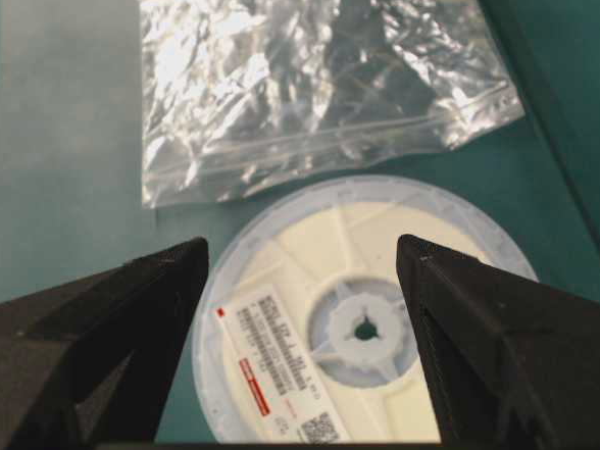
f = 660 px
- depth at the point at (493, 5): 41.0 centimeters
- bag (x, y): (315, 75)
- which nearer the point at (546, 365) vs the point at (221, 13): the point at (546, 365)
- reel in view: YES
